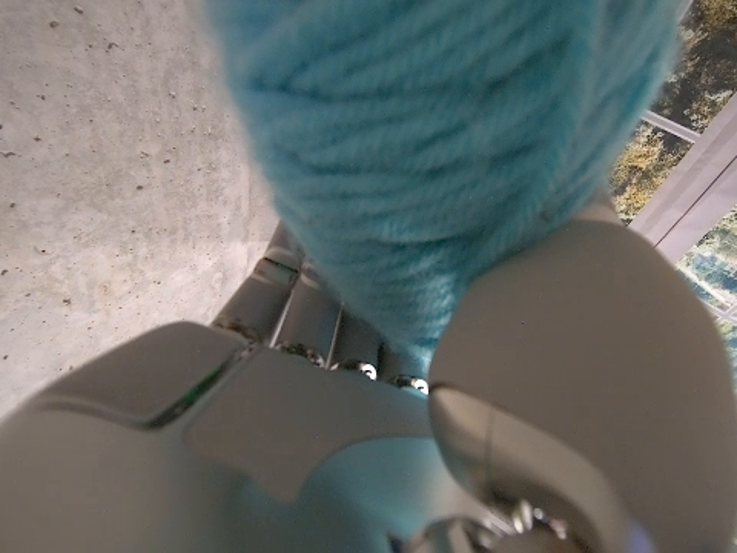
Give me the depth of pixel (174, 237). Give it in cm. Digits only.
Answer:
67.8
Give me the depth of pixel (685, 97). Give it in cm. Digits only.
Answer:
46.3
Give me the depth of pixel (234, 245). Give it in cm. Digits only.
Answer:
83.7
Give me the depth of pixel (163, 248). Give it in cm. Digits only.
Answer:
67.0
